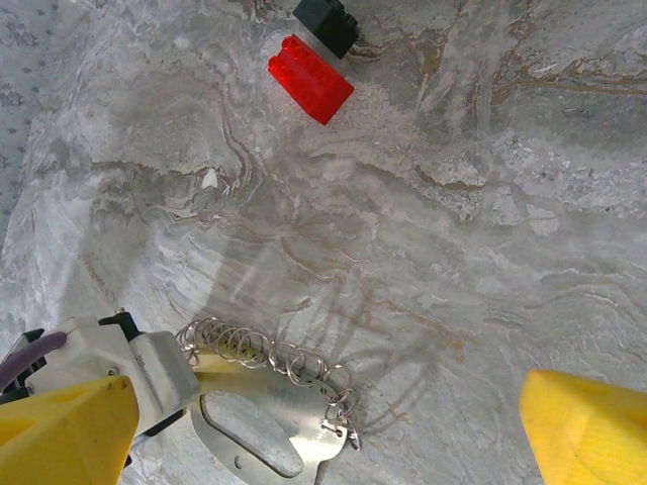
Input: In the wrist camera, up or down from the end effector centerline, how far is the red block at [317, 88]? Tell me briefly.
Output: Looks like 5.4 centimetres up.
Input: L/R offset to the red block at [317, 88] from the tips? Tell me briefly.
Output: For the red block at [317, 88]: 0.5 centimetres left.
Input: Tool tip moves 10 centimetres along its heading. Still short of the red block at [317, 88] afterwards? Answer yes or no.
Output: yes
